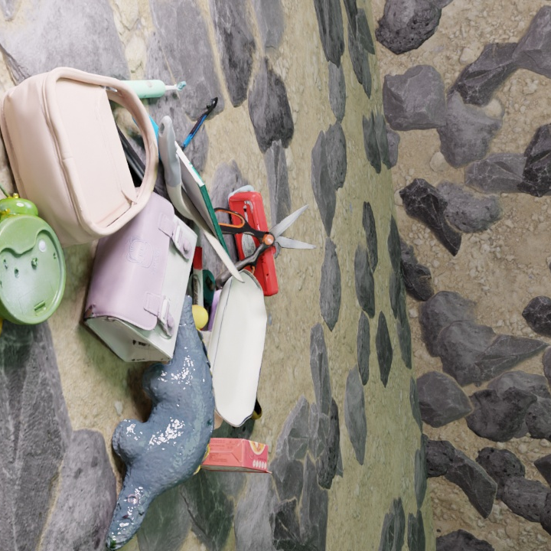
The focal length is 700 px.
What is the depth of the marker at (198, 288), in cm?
114.9
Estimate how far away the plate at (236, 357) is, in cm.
117.8
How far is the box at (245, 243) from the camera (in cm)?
134.5
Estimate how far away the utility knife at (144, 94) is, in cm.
102.8
